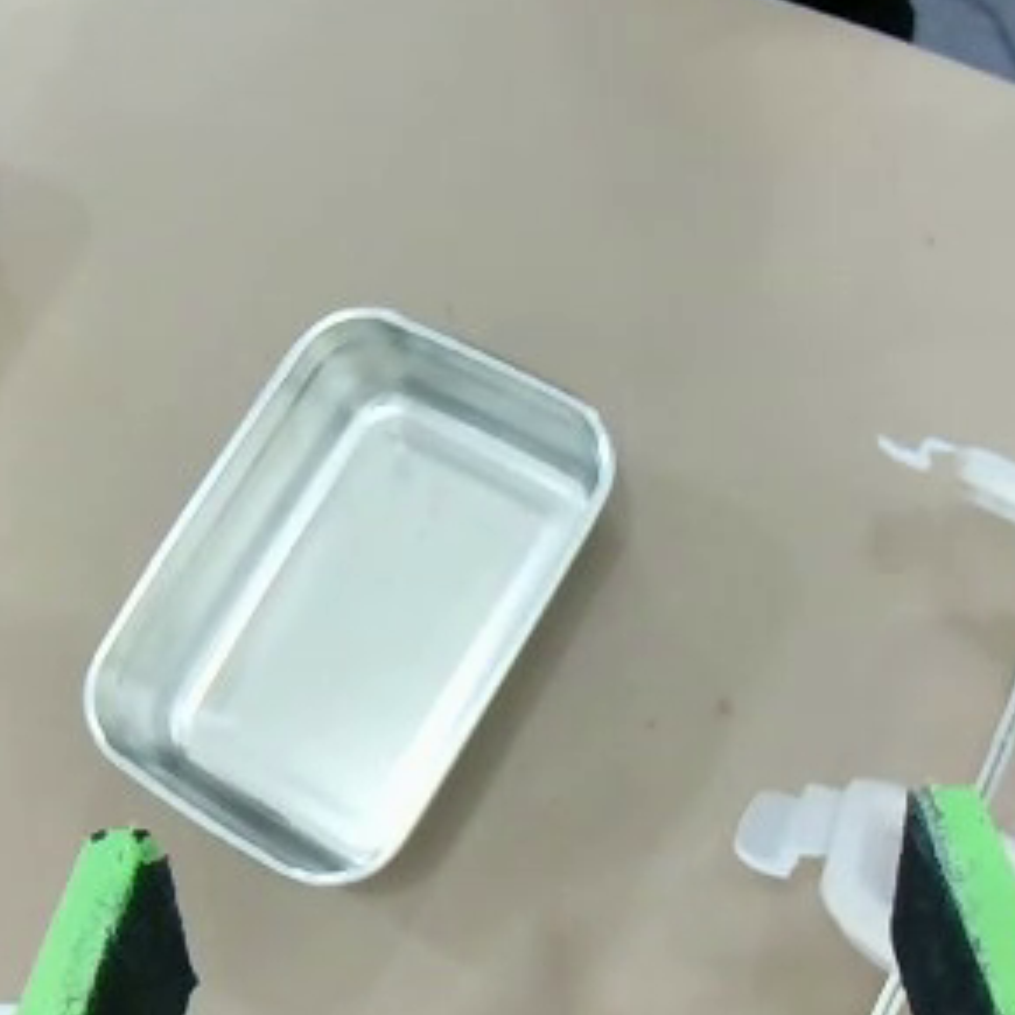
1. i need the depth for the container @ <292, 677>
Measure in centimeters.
46.8 centimeters, roughly.
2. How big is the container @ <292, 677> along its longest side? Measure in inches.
My estimate is 7.7 inches.
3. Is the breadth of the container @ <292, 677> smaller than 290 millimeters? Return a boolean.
True
